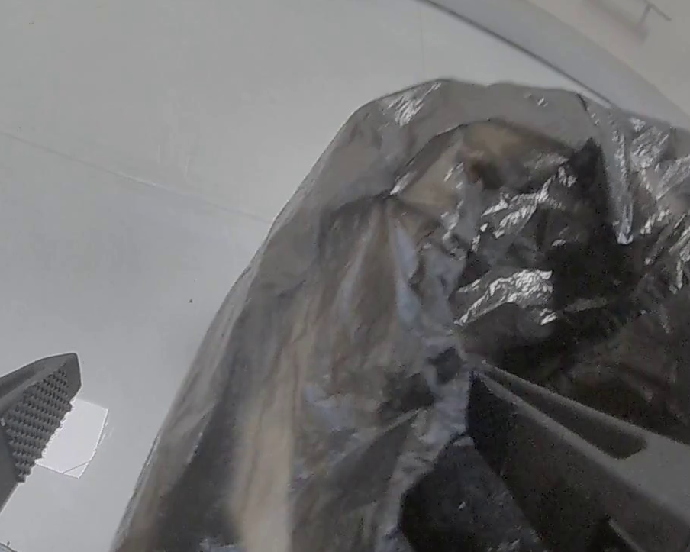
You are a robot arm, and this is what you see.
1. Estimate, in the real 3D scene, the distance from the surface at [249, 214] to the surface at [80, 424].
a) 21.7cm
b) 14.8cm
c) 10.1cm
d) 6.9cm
a
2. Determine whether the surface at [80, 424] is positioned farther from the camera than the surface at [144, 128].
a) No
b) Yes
a
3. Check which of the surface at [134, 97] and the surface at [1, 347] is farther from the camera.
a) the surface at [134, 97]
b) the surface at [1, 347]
a
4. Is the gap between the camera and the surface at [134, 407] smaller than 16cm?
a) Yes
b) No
b
